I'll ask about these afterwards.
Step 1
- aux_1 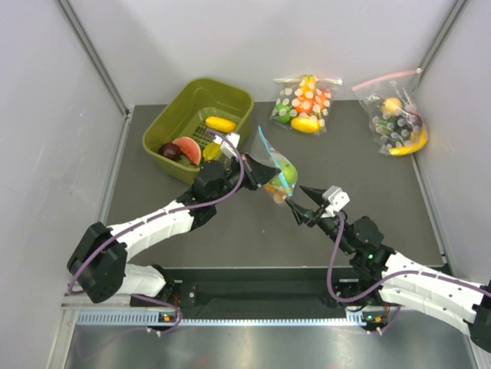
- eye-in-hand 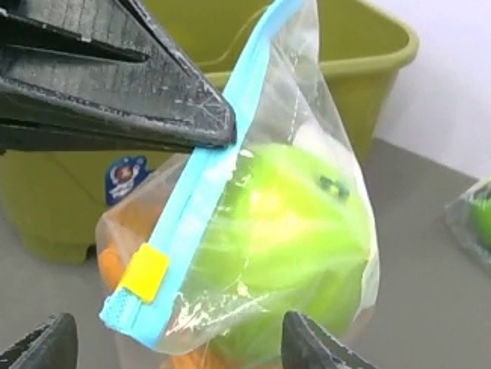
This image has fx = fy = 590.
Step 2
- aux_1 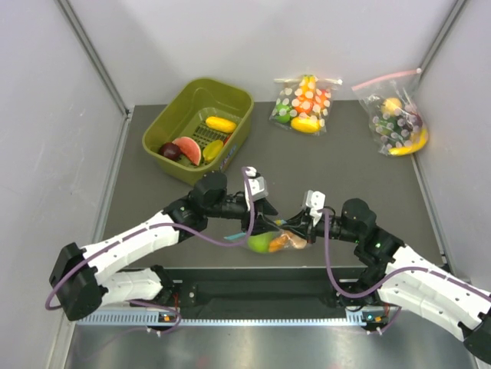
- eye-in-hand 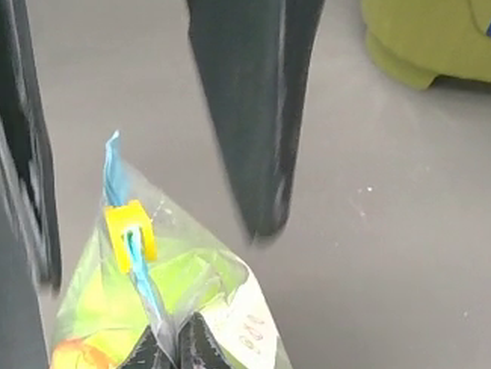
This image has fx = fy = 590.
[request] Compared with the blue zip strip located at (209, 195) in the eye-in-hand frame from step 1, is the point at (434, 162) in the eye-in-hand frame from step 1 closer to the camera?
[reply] no
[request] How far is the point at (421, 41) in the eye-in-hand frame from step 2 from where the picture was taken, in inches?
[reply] 17 inches
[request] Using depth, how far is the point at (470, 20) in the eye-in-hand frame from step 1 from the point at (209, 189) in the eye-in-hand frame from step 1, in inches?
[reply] 21 inches
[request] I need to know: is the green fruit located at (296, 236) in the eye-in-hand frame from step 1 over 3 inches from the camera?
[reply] yes
